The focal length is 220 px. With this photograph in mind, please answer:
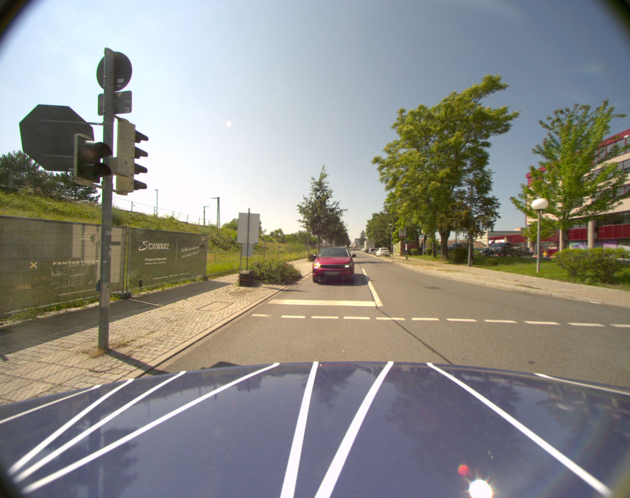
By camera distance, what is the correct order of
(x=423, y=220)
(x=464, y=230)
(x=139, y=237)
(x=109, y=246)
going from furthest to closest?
(x=423, y=220)
(x=464, y=230)
(x=139, y=237)
(x=109, y=246)

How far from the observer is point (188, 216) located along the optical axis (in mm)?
38519

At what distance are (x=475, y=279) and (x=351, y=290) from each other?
20.2 feet

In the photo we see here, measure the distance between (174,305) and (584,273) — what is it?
13934 millimetres

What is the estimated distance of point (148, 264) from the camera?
6673 mm

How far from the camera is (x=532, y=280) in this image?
9.50m

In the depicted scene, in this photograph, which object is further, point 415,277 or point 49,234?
point 415,277

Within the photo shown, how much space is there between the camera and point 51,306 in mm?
4654

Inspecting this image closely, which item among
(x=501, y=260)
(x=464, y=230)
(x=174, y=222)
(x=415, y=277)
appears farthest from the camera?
(x=174, y=222)

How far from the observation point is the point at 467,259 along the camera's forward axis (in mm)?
17480

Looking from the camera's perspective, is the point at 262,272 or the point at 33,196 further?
the point at 33,196

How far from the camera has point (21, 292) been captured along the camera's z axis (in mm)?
4188

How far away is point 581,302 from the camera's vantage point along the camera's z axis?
605cm

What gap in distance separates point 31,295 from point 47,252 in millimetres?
873

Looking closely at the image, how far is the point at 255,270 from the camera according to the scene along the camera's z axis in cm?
965

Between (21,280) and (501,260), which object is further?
(501,260)

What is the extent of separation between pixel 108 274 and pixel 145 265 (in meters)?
1.01

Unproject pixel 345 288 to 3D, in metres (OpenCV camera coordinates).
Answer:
(1.19, 1.47, 8.82)

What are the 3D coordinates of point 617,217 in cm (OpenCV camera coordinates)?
(4938, -546, 3621)

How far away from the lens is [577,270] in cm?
830

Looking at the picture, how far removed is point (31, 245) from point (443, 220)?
1978cm

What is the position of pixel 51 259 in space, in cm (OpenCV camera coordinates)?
(-545, 17, 455)

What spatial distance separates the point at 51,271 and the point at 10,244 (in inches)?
30.6
